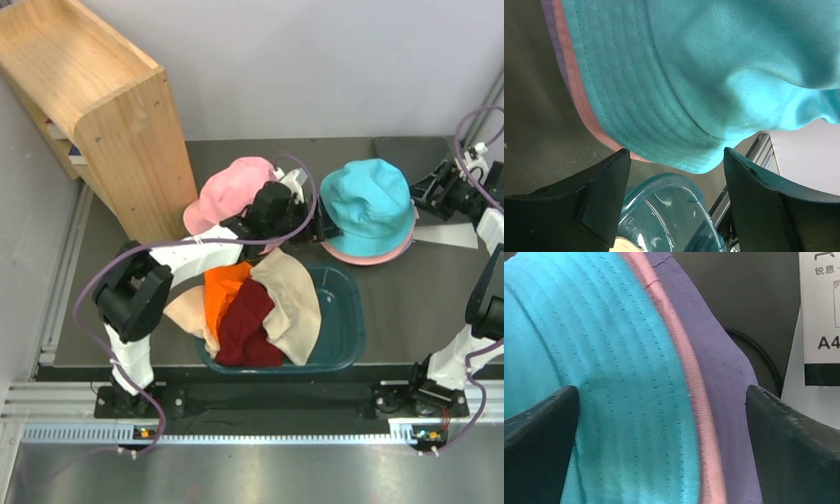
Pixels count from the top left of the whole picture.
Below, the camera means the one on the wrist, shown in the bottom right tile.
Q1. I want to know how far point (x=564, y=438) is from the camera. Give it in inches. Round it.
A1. 5

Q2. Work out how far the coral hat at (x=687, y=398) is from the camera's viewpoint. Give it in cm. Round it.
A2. 14

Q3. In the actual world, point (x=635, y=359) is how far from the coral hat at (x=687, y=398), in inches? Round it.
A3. 1

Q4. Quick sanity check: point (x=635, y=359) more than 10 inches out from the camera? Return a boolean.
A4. false

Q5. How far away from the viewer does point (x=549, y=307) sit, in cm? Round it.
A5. 15

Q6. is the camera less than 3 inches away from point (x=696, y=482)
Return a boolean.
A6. false

